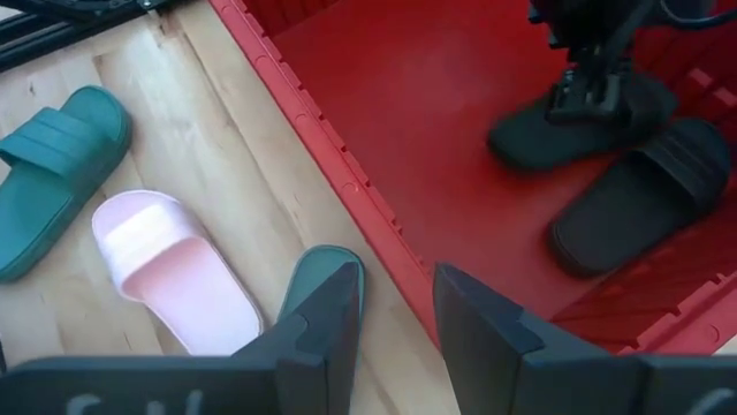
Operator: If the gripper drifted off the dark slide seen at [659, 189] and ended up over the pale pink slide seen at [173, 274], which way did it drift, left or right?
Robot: left
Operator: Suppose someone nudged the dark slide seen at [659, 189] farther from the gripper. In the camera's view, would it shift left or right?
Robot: right
